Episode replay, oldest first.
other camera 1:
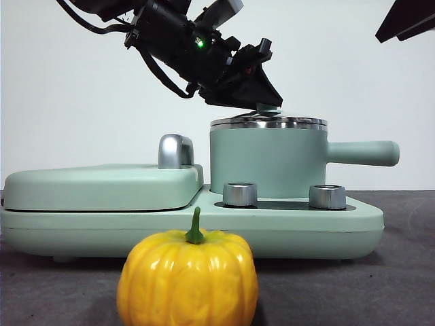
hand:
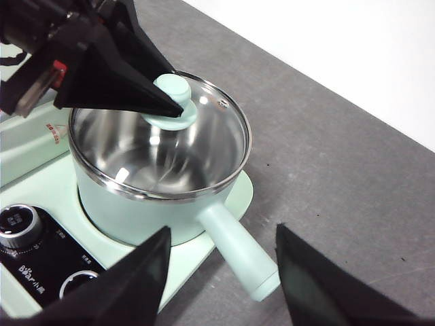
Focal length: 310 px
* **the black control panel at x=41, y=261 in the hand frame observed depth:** 259 mm
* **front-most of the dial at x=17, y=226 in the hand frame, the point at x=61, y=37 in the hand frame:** the point at x=61, y=37 in the hand frame
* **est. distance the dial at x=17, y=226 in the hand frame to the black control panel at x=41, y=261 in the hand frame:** 35 mm
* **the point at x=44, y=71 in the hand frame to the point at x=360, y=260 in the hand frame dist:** 409 mm
